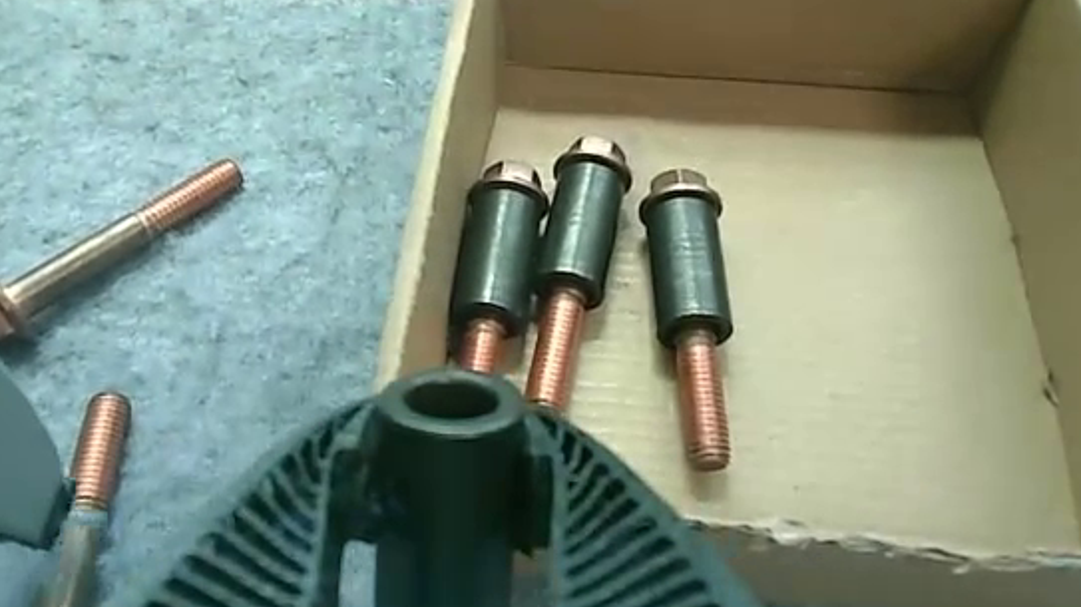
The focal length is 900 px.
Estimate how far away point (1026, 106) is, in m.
0.234
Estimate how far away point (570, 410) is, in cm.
21.0
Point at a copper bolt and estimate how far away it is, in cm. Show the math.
Pixel: (100, 444)
Edges: (86, 509), (112, 392)
Span in the image = √((112 − 86)² + (509 − 392)²) = 120 px
True span ≈ 2.7 cm
Depth = focal length × true span / span in the image = 900 × 2.7 / 120 = 20.2 cm
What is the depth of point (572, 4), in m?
0.254
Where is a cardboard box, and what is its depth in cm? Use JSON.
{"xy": [892, 114], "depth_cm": 26.2}
